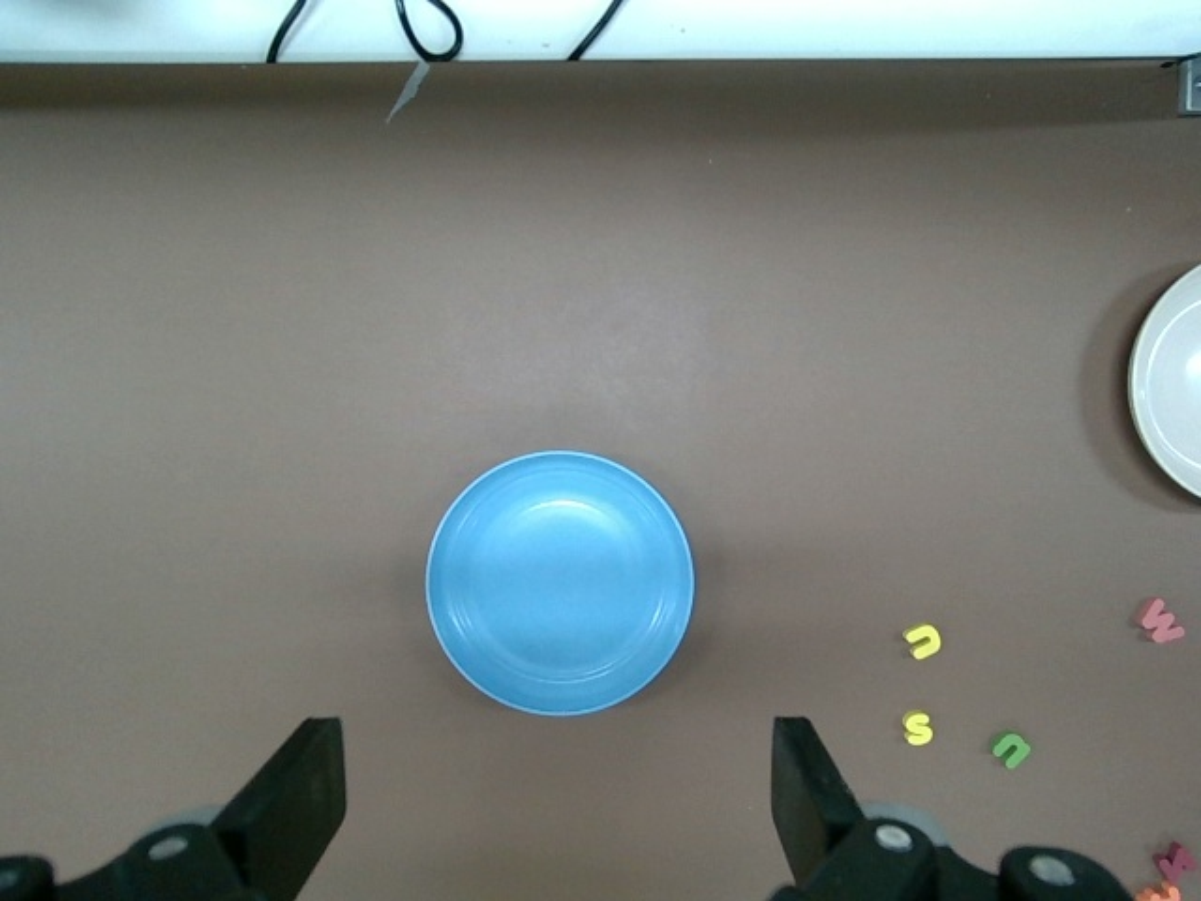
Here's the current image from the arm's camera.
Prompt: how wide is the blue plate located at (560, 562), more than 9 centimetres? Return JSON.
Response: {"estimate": true}

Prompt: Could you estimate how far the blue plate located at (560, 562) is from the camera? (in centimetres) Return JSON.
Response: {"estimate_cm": 56}

